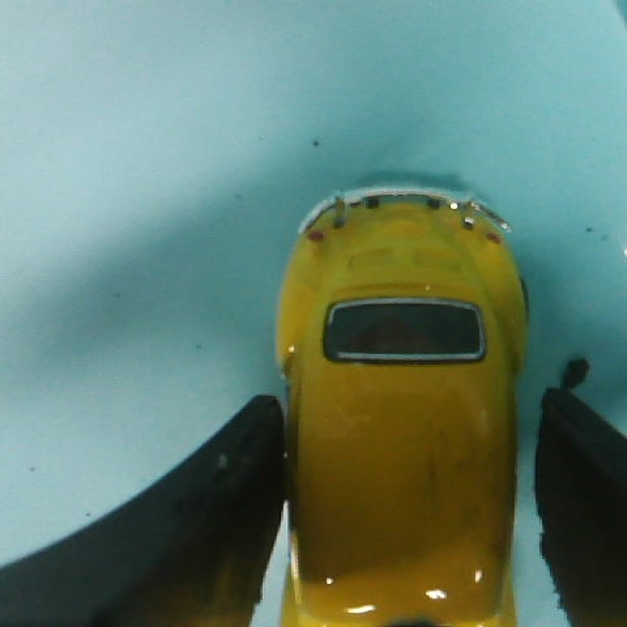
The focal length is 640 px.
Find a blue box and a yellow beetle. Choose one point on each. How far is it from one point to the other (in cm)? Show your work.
Blue box: pixel (143, 156), depth ≈ 12.7 cm
Yellow beetle: pixel (401, 430), depth ≈ 9.9 cm
Difference across the image ≈ 7.0 cm
Depth difference = 12.7 - 9.9 = 2.8 cm
Total distance = sqrt(difference across the image^2 + depth difference^2) = sqrt(7.0^2 + 2.8^2) = 7.5 cm
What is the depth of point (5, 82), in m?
0.125
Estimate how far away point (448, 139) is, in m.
0.127
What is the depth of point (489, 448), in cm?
10.0
